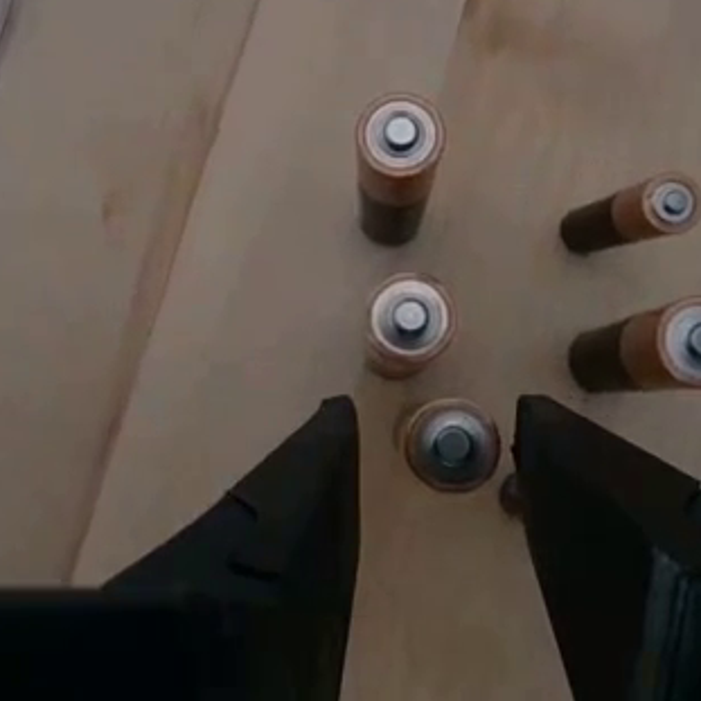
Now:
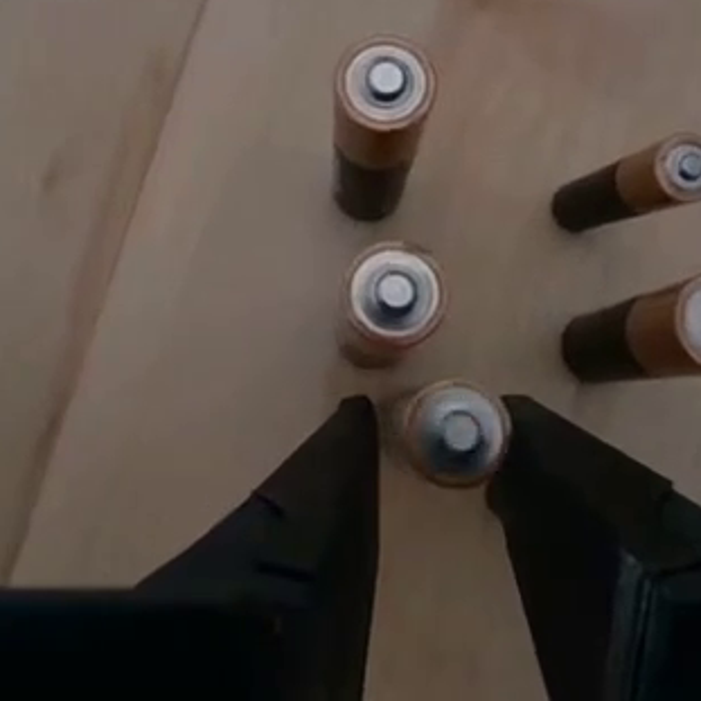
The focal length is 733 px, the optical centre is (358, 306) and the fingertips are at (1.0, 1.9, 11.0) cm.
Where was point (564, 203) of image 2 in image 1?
[570, 228]
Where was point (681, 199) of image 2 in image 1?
[667, 231]
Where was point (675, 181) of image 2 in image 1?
[660, 215]
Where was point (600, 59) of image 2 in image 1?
[605, 91]
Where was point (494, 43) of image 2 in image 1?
[507, 79]
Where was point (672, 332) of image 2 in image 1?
[655, 352]
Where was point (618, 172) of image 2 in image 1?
[614, 205]
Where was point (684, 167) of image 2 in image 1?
[668, 203]
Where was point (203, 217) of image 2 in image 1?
[243, 243]
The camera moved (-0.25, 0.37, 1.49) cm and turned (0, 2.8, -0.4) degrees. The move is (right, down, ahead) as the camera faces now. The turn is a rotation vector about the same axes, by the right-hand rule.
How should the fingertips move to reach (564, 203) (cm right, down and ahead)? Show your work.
In image 1: (570, 228)
Lens distortion: small
Corrected for the turn = (570, 228) rotated by (0, -2.8, 0.4) degrees = (532, 230)
Shift in x = 532 − 564 = -32 px
Pixels from centre = 532 − 358 = 174 px
Depth = (focal length × move right − pixels from centre × move ahead) ÷ shift = (733 × (-0.25) − 174 × 1.49) ÷ (-32) = (-183.25 − 259.26) ÷ (-32) = -442.51 ÷ (-32) = 13.8 cm
Right of the camera = (x − centre x) × depth ÷ focal length = (564 − 358) × 13.8 ÷ 733 = 3.9 cm
Down from the camera = (y − centre y) × depth ÷ focal length = (203 − 306) × 13.8 ÷ 733 = -1.9 cm
From the fingertips = (right, down, depth) − fingertips = (3.9, -1.9, 13.8) − (1.0, 1.9, 11.0) = (2.9, -3.8, 2.8) cm
If I closed now, would that point be between the fingertips? no
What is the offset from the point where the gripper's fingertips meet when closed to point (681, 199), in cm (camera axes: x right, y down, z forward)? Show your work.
In image 1: (667, 231)
Lens distortion: small
Corrected for the turn = (667, 231) rotated by (0, -2.8, 0.4) degrees = (626, 234)
Shift in x = 626 − 681 = -55 px
Pixels from centre = 626 − 358 = 268 px
Depth = (focal length × move right − pixels from centre × move ahead) ÷ shift = (733 × (-0.25) − 268 × 1.49) ÷ (-55) = (-183.25 − 399.32) ÷ (-55) = -582.57 ÷ (-55) = 10.6 cm
Right of the camera = (x − centre x) × depth ÷ focal length = (681 − 358) × 10.6 ÷ 733 = 4.7 cm
Down from the camera = (y − centre y) × depth ÷ focal length = (199 − 306) × 10.6 ÷ 733 = -1.5 cm
From the fingertips = (right, down, depth) − fingertips = (4.7, -1.5, 10.6) − (1.0, 1.9, 11.0) = (3.7, -3.4, -0.4) cm
If I closed now, would that point be between the fingertips? no
